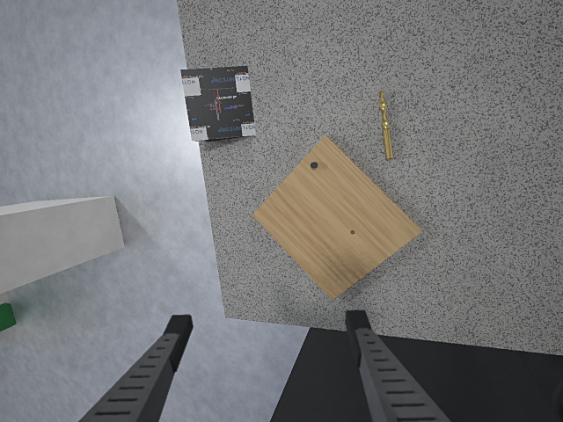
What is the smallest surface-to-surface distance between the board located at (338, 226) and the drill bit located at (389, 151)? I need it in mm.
29
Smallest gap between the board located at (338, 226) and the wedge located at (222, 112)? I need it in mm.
74
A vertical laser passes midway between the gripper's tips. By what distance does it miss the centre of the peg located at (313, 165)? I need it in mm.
74
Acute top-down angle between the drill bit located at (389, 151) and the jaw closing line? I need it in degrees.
80
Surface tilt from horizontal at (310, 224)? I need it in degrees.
0
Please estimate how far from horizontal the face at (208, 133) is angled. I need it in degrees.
28
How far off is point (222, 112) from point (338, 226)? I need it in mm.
217
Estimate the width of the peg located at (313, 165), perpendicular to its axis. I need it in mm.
8
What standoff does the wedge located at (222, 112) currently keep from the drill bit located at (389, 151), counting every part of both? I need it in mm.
163
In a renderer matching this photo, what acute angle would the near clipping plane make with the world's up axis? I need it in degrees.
66
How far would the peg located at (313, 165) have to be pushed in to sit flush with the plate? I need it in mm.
7
